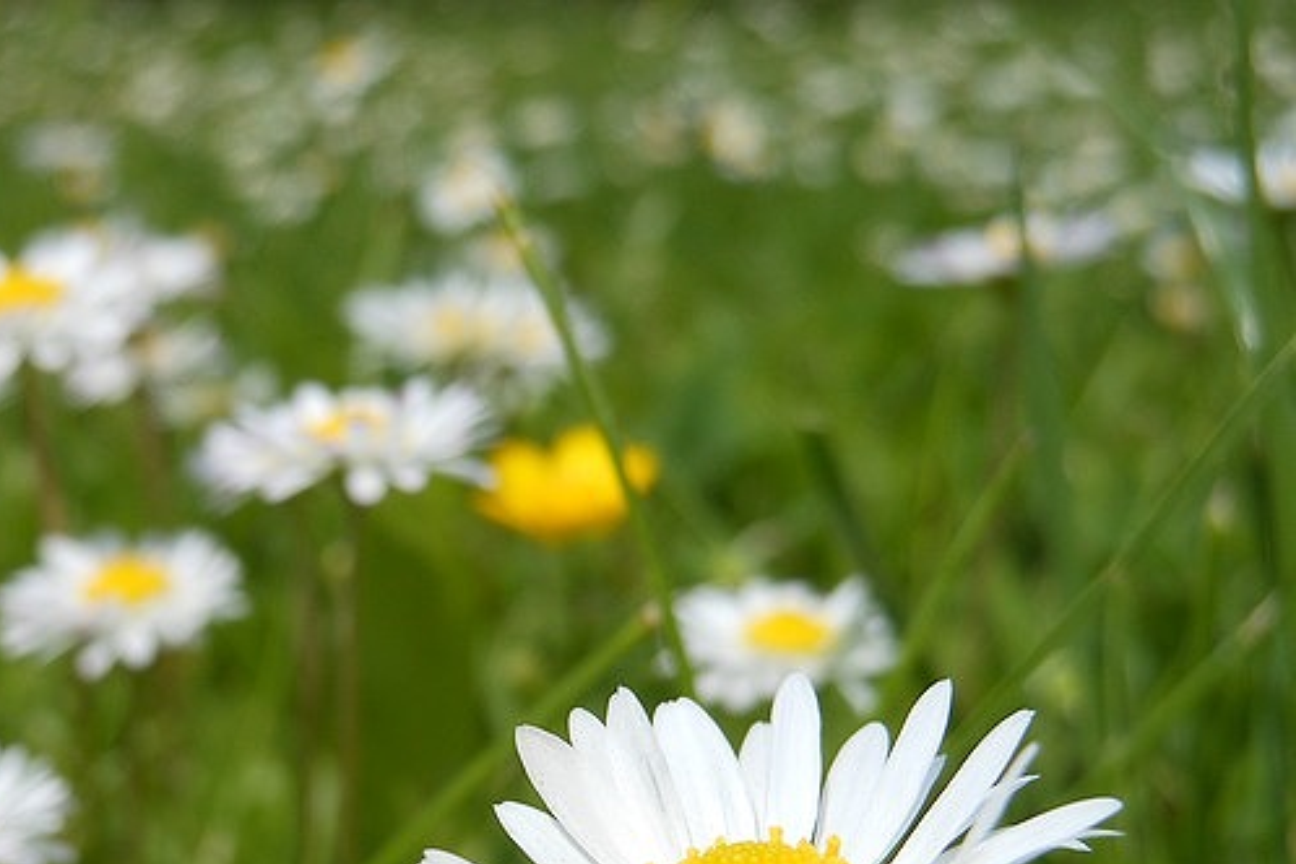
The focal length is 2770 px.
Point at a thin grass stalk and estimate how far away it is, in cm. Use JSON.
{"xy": [607, 435], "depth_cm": 13.7}
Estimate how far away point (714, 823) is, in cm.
11.1
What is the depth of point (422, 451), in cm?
18.5
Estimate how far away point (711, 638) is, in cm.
20.2
